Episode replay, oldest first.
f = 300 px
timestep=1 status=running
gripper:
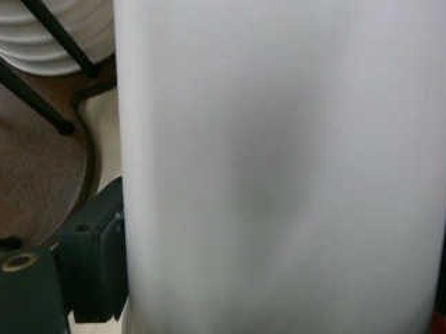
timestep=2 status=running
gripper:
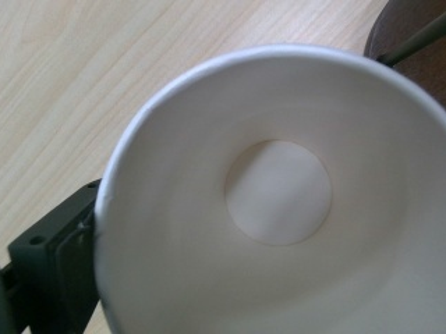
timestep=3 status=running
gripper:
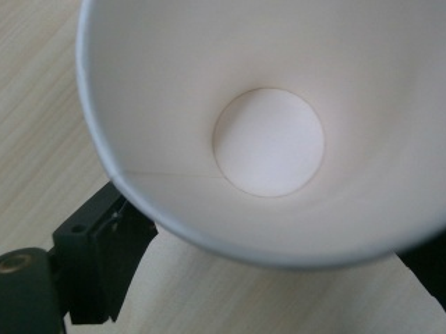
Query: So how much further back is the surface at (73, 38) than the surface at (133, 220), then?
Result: 3.8 inches
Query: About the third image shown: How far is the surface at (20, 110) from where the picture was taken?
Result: 6.9 inches
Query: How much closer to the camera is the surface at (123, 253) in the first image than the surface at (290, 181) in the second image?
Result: 3.5 inches
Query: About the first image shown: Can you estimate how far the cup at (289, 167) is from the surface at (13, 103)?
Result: 7.1 inches
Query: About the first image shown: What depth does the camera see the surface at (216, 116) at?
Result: 2.0 inches
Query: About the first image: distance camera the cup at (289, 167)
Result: 2.0 inches
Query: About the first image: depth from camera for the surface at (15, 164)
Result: 6.5 inches
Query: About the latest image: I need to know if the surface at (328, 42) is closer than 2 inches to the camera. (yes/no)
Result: no
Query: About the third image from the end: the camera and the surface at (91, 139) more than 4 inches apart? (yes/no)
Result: yes
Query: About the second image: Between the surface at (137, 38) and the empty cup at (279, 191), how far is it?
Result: 4.8 inches
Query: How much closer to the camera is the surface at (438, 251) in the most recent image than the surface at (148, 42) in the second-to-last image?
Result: 4.1 inches
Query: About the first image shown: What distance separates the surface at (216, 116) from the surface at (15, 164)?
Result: 6.2 inches
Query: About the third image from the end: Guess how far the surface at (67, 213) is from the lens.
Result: 6.2 inches
